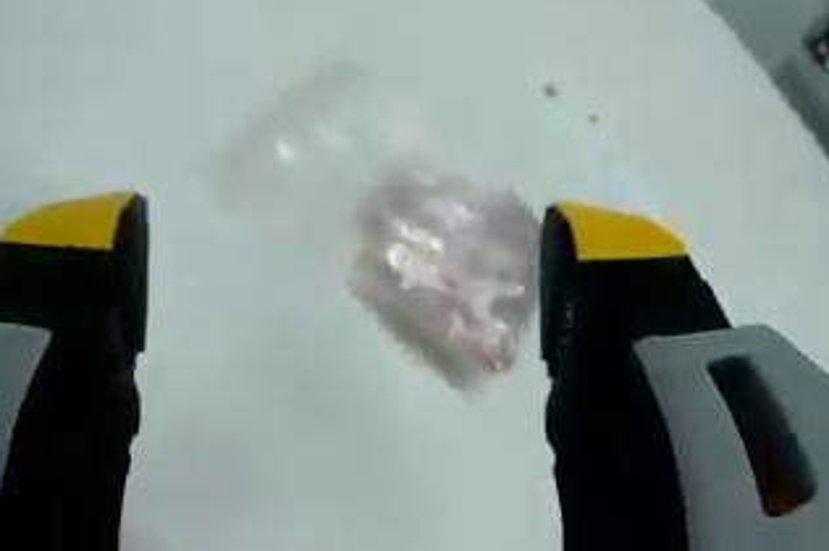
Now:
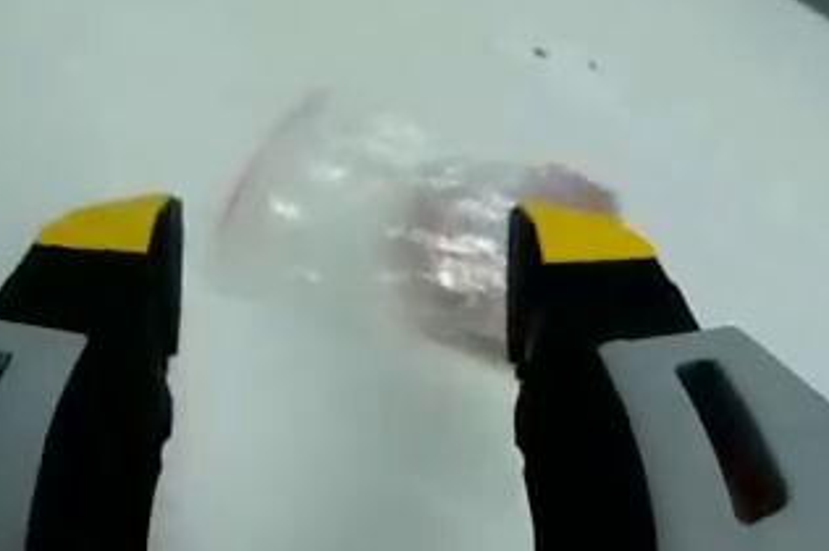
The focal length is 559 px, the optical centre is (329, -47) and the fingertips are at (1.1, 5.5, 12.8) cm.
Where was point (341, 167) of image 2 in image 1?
[345, 138]
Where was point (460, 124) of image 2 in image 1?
[464, 137]
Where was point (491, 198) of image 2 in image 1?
[453, 205]
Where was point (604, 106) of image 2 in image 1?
[592, 160]
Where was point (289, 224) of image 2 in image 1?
[287, 171]
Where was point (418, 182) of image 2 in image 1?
[404, 172]
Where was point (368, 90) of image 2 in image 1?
[392, 76]
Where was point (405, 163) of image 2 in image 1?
[400, 152]
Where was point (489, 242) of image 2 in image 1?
[438, 242]
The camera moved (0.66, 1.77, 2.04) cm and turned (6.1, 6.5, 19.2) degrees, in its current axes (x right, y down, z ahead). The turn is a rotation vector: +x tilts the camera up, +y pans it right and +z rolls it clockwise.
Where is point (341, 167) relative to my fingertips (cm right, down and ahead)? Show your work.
Same point in image 1: (345, 138)
Lens distortion: too large to triangulate
Depth ≈ 17.8 cm
Right of the camera ≈ 0.4 cm
Down from the camera ≈ 7.2 cm
Offset = (right, down, depth) - fingertips = (0.4, 7.2, 17.8) - (1.1, 5.5, 12.8) = (-0.7, 1.7, 5.0) cm
Between the fingers? no
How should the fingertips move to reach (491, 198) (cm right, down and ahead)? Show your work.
Same point in image 1: (453, 205)
Lens distortion: noticeable, but triangulation still works here
Without the rotation = (453, 205) rotated by (-6.1, -6.5, -19.2) degrees = (481, 224)
Parallax in y = 224 - 198 = 26 px
Pixels from centre = 224 - (-47) = 271 px
Depth = (focal length · move down - pixels from centre · move ahead) / parallax = (559 · 1.77 - 271 · 2.04) / 26 = (989.43 - 552.84) / 26 = 436.59 / 26 = 16.8 cm
Right of the camera ≈ 5.4 cm
Down from the camera ≈ 8.2 cm
Offset = (right, down, depth) - fingertips = (5.4, 8.2, 16.8) - (1.1, 5.5, 12.8) = (4.3, 2.7, 4.0) cm
Between the fingers? no
